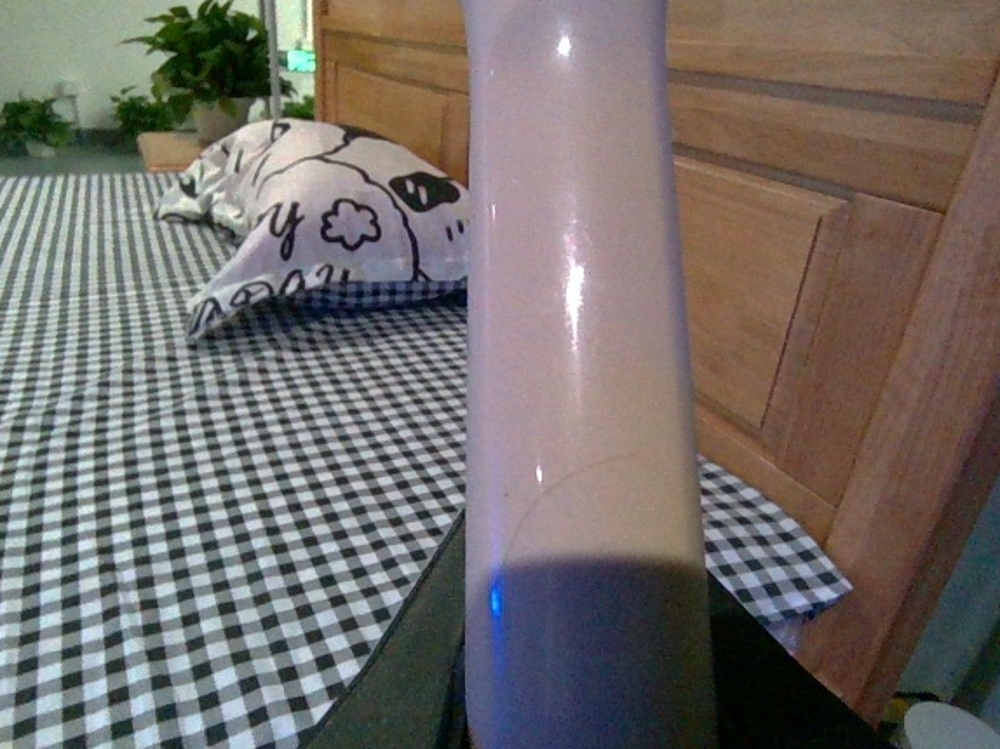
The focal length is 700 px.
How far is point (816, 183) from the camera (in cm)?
52.7
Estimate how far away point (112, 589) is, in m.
0.434
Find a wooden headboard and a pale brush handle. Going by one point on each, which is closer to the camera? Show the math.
Wooden headboard: pixel (807, 230), depth ~ 53.5 cm
Pale brush handle: pixel (577, 283), depth ~ 7.5 cm
Depths: 7.5 < 53.5
Answer: pale brush handle
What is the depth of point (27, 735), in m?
0.346
